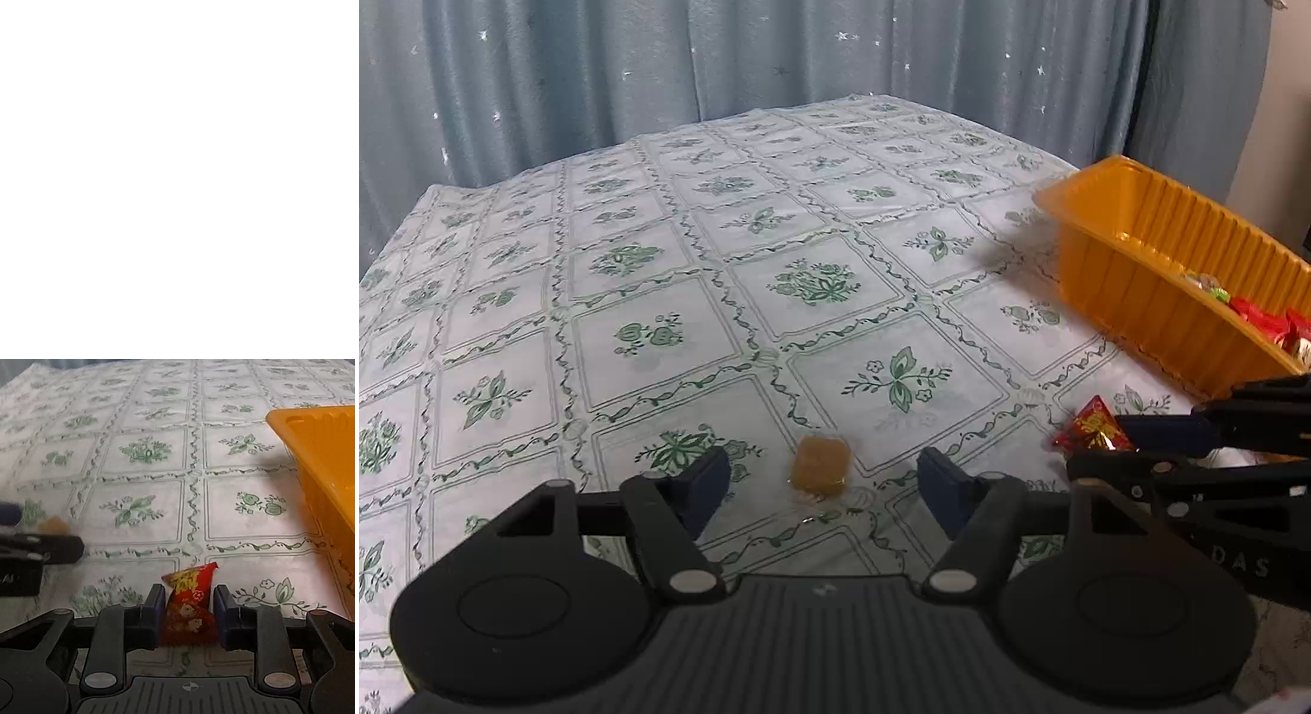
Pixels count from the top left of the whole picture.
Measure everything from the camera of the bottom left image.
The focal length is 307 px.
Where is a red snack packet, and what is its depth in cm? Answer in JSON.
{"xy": [190, 604], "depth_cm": 13.2}
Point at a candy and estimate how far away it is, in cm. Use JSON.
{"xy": [54, 525], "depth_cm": 22.0}
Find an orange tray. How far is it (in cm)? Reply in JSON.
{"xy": [354, 416], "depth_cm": 20.9}
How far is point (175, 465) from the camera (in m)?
0.279
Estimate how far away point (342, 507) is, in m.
0.129
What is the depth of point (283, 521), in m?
0.215
